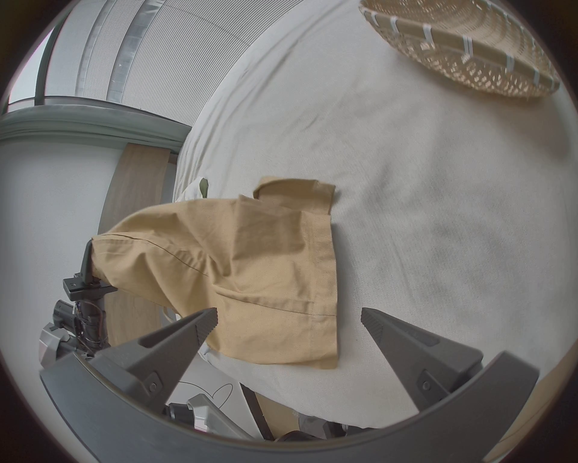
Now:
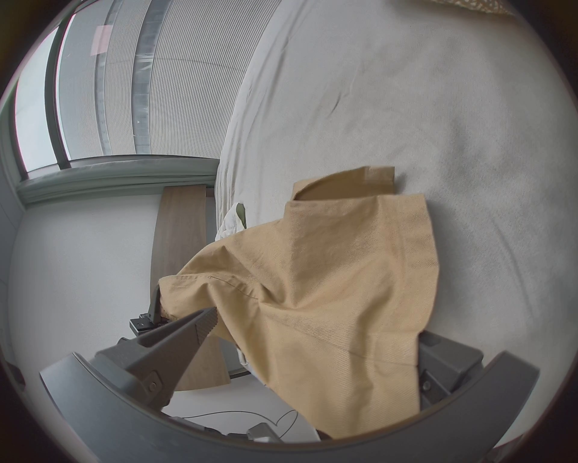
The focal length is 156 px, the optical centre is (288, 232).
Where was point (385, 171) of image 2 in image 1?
[327, 187]
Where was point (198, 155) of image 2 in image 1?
[170, 117]
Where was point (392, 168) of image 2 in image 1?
[333, 186]
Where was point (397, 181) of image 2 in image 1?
[335, 194]
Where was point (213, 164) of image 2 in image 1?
[184, 130]
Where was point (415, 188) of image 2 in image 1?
[344, 203]
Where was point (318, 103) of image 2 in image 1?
[298, 115]
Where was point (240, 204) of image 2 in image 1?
[204, 180]
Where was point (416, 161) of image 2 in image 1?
[350, 185]
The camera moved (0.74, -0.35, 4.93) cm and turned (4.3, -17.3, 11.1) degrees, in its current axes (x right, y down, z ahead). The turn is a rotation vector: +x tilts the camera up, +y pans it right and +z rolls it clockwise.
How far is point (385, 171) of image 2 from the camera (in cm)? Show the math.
Match in image 1: (327, 187)
Lens distortion: too large to triangulate
Depth by eye ≈ 10.7 cm
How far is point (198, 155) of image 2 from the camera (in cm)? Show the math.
Match in image 1: (170, 117)
Lens distortion: too large to triangulate
Depth by eye ≈ 113.2 cm
